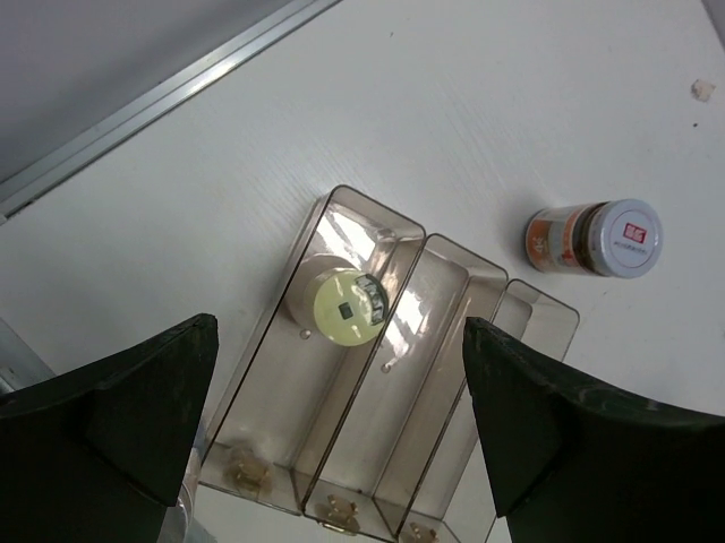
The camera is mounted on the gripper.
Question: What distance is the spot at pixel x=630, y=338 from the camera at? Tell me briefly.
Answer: Somewhere near 461 mm.

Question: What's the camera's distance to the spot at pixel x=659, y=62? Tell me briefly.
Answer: 454 mm from the camera.

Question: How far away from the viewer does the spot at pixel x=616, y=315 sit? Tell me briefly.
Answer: Its depth is about 455 mm.

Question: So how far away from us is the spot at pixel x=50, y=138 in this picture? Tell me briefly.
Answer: 333 mm from the camera.

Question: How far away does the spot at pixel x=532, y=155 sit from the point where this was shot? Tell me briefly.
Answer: It's about 421 mm away.

